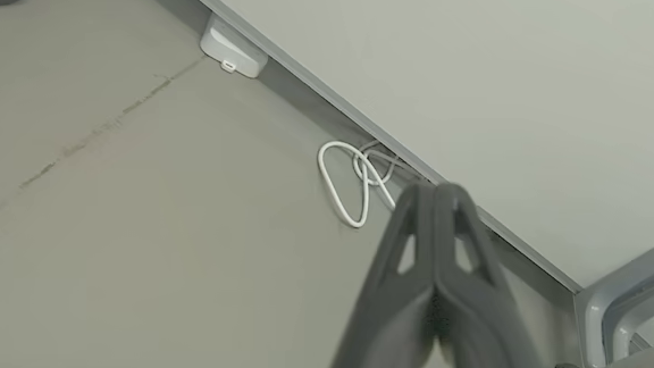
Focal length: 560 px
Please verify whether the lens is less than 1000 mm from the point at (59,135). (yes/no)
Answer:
yes
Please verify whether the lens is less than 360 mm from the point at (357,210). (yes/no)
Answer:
no
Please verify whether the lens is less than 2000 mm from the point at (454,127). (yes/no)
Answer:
yes
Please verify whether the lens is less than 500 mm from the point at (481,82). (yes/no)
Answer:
no
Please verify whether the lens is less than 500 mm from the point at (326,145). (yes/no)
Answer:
no
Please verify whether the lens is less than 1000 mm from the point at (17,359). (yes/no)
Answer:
yes
